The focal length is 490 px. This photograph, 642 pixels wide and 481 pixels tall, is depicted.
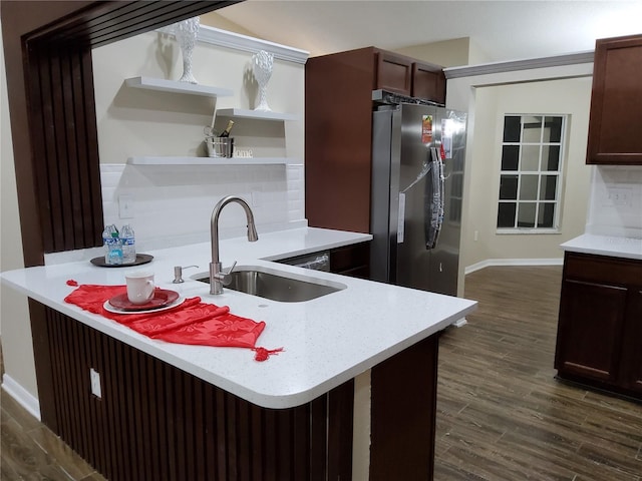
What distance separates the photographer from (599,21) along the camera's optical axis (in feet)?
14.4

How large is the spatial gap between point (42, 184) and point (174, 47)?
1.12 meters

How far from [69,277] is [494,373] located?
258 cm

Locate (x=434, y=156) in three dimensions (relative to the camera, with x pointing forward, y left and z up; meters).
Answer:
(3.46, -0.81, 0.59)

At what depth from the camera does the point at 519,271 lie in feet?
20.5

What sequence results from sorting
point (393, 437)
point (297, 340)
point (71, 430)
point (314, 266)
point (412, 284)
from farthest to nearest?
1. point (412, 284)
2. point (314, 266)
3. point (71, 430)
4. point (393, 437)
5. point (297, 340)

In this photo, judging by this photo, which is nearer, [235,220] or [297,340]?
[297,340]

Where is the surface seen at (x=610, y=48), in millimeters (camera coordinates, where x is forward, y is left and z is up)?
(2955, -1755, 1165)

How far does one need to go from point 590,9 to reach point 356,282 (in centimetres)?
374

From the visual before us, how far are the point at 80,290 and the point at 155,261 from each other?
0.65 meters

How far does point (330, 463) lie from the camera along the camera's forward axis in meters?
1.42

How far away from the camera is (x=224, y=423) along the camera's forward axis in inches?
59.2

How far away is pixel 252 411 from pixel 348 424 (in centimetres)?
29

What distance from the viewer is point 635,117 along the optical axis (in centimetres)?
291

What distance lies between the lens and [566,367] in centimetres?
303

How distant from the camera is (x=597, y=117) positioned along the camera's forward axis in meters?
3.04

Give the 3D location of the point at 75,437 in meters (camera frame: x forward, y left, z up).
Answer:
(2.32, 1.17, -0.94)

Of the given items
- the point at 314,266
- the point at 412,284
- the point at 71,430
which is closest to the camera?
the point at 71,430

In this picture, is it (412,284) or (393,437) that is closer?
(393,437)

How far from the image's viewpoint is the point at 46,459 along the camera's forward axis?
2.30 meters

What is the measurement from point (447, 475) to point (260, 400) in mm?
1447

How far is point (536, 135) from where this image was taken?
6496 millimetres
